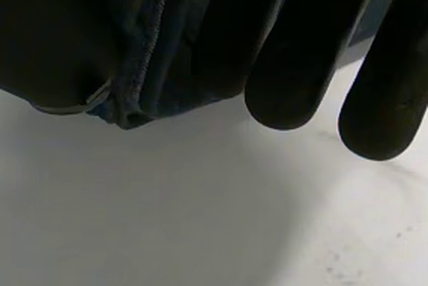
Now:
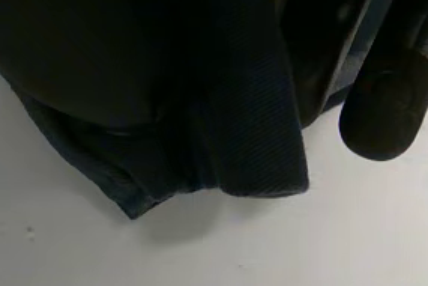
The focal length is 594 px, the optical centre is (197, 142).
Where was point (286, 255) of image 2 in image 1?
out of view
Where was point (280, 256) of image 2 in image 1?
out of view
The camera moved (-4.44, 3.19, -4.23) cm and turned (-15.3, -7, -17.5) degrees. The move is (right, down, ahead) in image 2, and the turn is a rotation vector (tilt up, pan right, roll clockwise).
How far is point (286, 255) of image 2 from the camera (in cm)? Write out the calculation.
In image 1: out of view, so can't triangulate
Depth by eye: about 15.3 cm
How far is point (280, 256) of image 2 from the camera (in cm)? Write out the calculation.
In image 1: out of view, so can't triangulate
Depth by eye: about 15.2 cm
